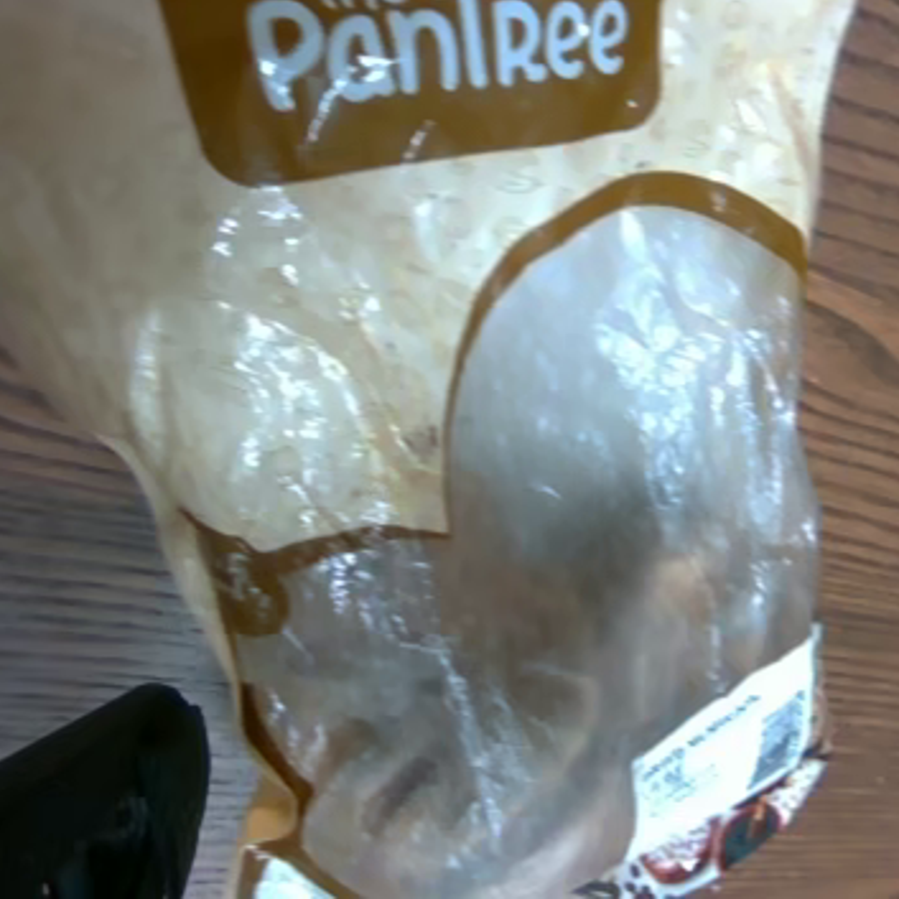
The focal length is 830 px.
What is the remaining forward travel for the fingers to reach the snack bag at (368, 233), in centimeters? 3.6 cm
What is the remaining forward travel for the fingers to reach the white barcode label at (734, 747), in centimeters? 4.4 cm
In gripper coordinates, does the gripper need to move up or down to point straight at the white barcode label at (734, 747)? down
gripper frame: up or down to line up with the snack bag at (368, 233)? up
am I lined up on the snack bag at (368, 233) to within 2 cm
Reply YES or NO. NO
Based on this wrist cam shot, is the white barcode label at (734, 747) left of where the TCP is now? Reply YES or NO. NO
